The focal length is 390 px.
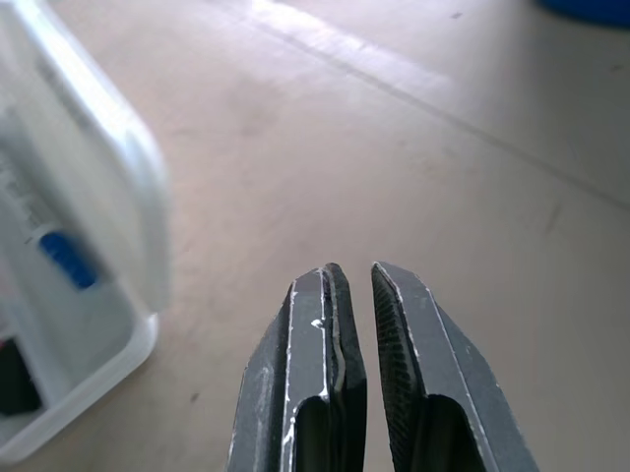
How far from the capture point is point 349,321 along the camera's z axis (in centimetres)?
7.3

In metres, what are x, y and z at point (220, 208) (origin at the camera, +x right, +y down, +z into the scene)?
(-0.046, -0.015, 0.198)

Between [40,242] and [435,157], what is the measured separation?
0.662 feet

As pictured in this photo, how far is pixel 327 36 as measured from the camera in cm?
24.1

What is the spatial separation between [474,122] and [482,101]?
1.5 cm

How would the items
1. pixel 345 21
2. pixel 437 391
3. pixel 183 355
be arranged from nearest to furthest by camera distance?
pixel 437 391, pixel 183 355, pixel 345 21

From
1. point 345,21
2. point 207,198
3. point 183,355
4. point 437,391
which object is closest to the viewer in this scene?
point 437,391

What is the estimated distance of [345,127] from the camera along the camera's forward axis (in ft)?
0.695

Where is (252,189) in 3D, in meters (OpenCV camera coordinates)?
(-0.030, -0.025, 0.202)

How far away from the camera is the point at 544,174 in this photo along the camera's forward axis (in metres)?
0.185

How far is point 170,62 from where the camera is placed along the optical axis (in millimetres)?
250

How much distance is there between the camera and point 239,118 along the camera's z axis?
224 mm

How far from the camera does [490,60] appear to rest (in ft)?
0.714

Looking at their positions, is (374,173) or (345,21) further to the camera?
(345,21)

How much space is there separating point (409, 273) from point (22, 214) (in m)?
0.217

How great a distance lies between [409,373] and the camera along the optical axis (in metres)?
0.062

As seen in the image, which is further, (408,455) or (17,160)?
(17,160)

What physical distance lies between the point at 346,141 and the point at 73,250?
5.88 inches

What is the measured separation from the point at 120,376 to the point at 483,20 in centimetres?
27.6

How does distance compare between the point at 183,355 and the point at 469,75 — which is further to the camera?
the point at 469,75

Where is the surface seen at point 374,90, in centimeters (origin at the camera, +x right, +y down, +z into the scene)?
(3.7, -8.4, 22.0)

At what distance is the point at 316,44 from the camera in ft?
0.788

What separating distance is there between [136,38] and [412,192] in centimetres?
21.9
